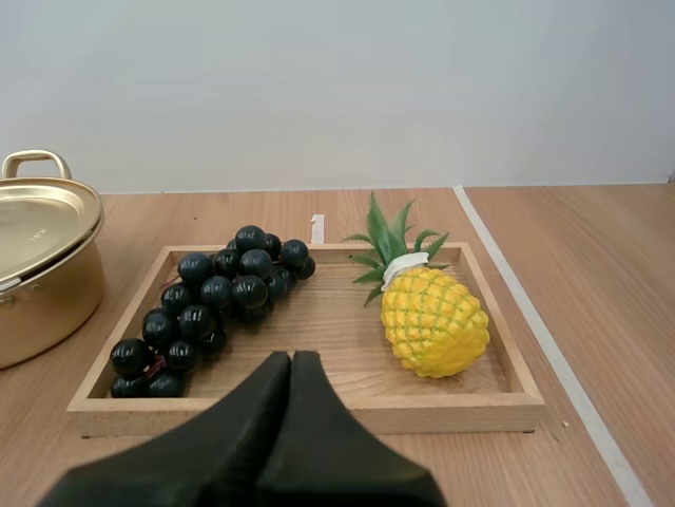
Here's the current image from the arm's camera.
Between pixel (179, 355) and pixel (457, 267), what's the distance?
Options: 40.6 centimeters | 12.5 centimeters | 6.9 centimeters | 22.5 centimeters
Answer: 22.5 centimeters
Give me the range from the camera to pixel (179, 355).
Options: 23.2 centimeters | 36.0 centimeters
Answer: 23.2 centimeters
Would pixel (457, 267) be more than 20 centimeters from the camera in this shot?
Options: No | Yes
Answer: Yes
